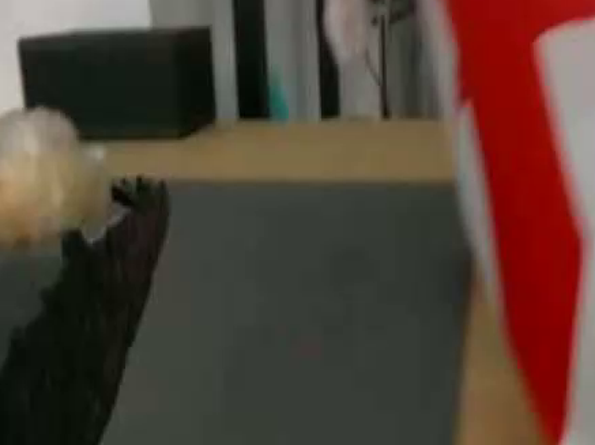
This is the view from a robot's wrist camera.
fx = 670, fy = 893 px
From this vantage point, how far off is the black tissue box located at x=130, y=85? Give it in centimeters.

About 79.9 cm.

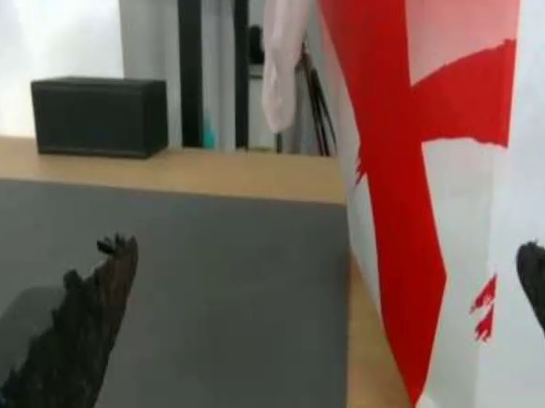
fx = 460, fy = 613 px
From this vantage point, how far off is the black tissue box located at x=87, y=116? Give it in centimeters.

About 79.3 cm.

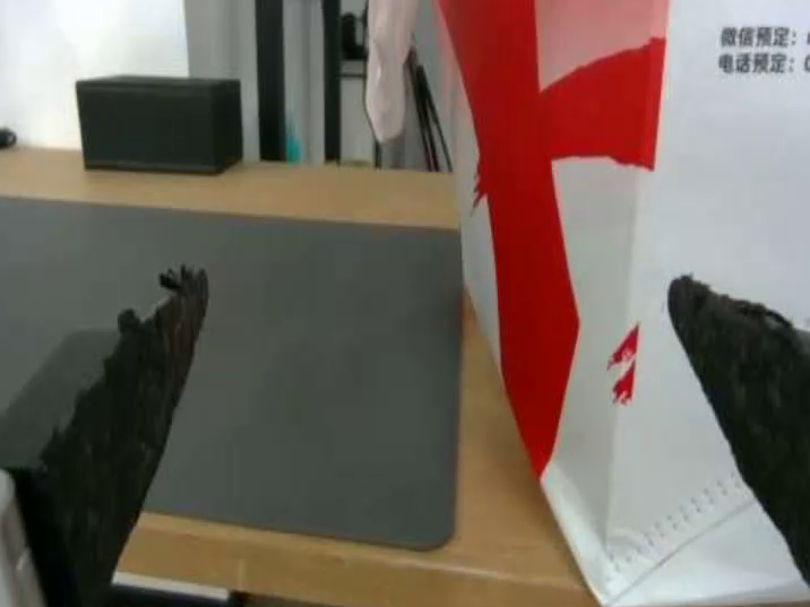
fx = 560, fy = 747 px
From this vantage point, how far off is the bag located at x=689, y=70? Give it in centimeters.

About 18.5 cm.

